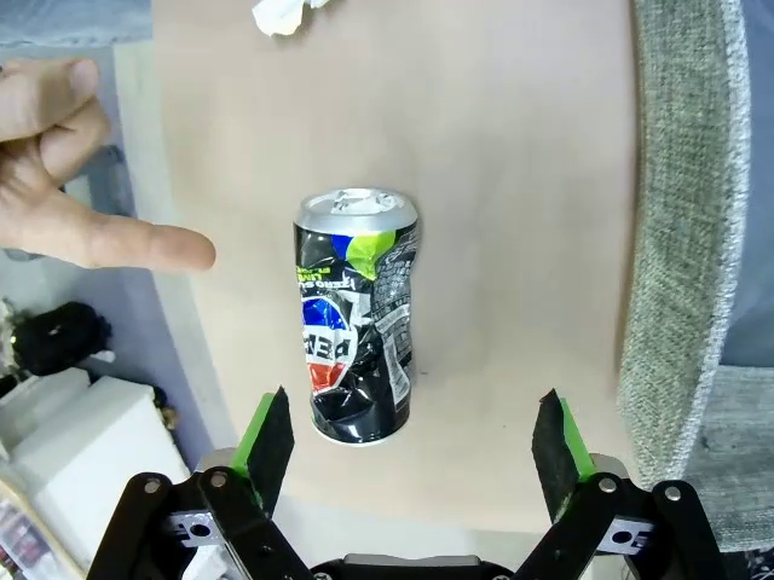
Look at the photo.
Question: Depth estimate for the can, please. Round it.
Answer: 18 centimeters

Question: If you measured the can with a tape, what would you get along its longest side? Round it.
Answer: 12 centimeters

